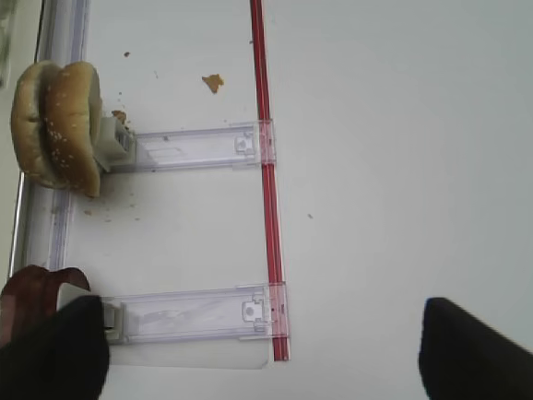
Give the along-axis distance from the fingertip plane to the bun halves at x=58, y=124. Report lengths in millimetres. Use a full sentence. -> In the gripper's forward direction, the gap from the tips to the bun halves at x=58, y=124 measures 177 millimetres.
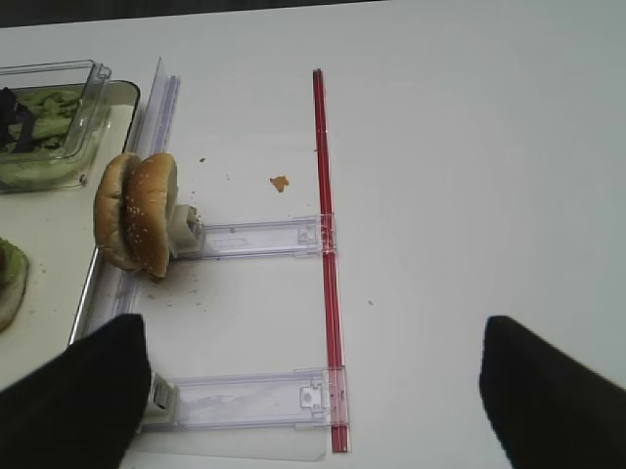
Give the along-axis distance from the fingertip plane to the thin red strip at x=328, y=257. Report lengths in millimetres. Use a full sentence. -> In the gripper's forward direction, the gap from the tips to the thin red strip at x=328, y=257 measures 256 millimetres.
